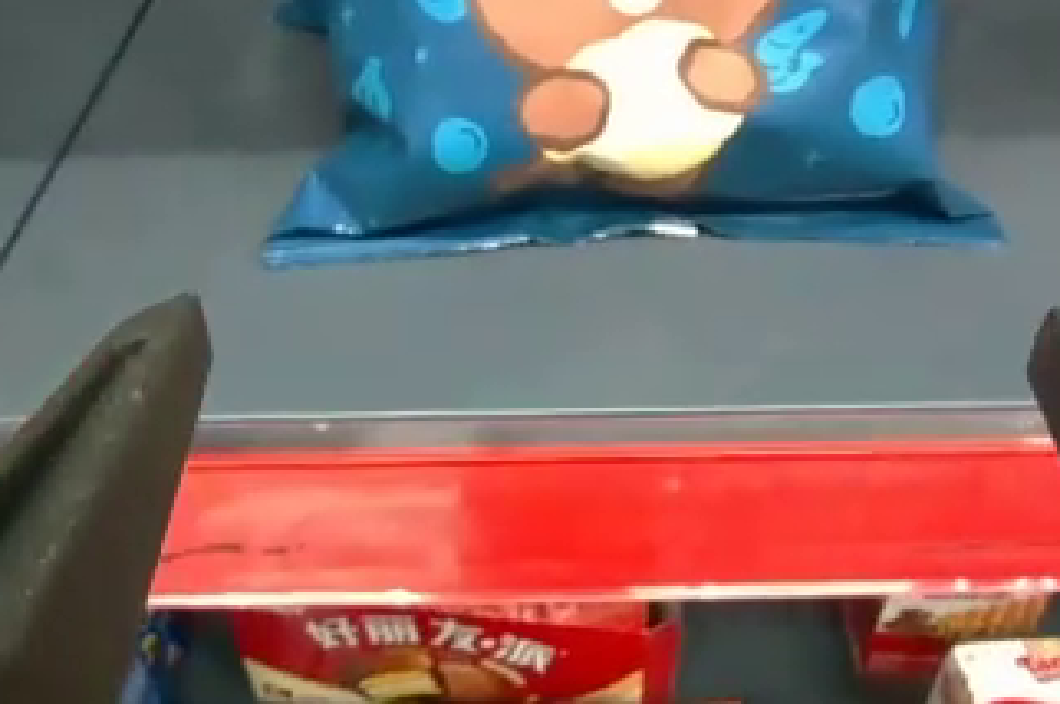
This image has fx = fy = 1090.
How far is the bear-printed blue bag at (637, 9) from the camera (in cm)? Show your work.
True span ≈ 16.6 cm
Endpoints: (319, 20), (931, 0)
Apparent span = sqrt((931 - 319)^2 + (20 - 0)^2) = 612 px
Distance from the camera = focal length * true span / apparent span = 1090 * 16.6 / 612 = 29.6 cm
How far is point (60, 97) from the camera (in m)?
0.388
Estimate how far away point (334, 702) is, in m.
0.631
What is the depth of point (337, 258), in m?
0.313
